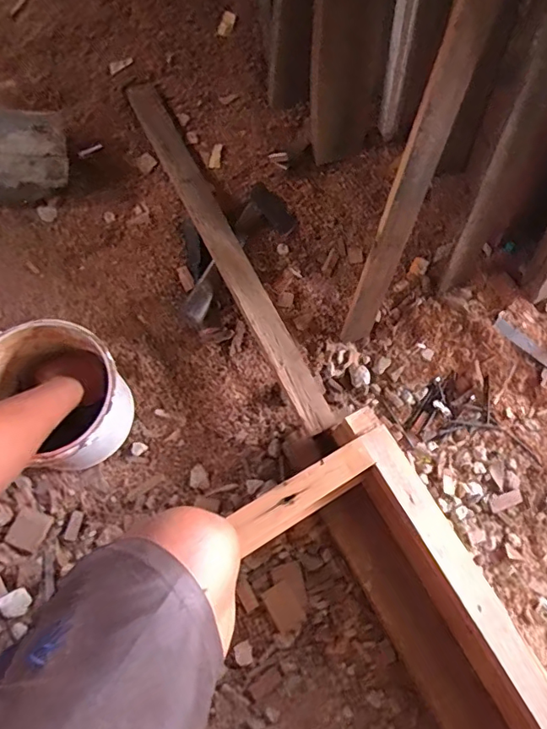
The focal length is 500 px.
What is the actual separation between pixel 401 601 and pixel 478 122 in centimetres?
84.4

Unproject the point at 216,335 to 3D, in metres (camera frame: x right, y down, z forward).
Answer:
(-0.095, -0.053, 0.858)

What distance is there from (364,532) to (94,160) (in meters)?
0.801

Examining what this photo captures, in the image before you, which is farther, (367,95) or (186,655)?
(367,95)

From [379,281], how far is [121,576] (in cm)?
56.2

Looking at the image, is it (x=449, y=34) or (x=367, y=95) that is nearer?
(x=449, y=34)

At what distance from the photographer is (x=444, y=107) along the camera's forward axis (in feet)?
2.074

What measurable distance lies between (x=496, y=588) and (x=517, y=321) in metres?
0.460

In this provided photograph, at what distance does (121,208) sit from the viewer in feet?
2.946

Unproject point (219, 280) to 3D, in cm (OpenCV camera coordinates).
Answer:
(-9.2, -14.9, 85.9)

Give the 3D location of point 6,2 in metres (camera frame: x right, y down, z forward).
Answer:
(-0.517, -0.705, 0.940)

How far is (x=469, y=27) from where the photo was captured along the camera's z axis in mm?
563

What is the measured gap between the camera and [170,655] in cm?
50.0

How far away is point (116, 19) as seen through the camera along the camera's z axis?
0.894 metres

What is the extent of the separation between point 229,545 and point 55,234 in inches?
24.80

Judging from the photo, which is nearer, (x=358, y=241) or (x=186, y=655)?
(x=186, y=655)

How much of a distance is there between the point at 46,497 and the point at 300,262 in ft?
1.862

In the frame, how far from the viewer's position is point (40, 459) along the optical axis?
63.5 cm

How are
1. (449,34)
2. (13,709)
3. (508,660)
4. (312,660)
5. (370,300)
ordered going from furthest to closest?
(370,300)
(312,660)
(508,660)
(449,34)
(13,709)

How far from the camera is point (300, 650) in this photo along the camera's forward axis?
758mm

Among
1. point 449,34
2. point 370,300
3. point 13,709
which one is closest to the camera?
point 13,709

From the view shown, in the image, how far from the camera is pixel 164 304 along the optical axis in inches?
34.91

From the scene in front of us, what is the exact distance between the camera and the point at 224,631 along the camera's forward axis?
0.550 meters
